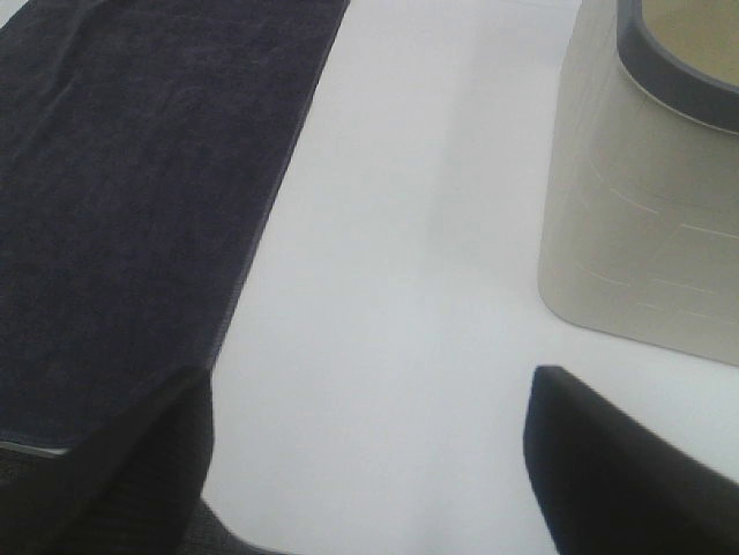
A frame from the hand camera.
need distance the spot at (535,88) to the spot at (546,355)
(Unit: inches) Around 10.7 inches
What's the straight distance from the spot at (46,515) over to the spot at (432,96), in inches? Around 19.7 inches
Tell me the distance between the spot at (665,206) and the spot at (147,323). (Unit: inches) Around 12.4 inches
Which lies at the greater depth: the spot at (46,515) or the spot at (147,323)? The spot at (147,323)
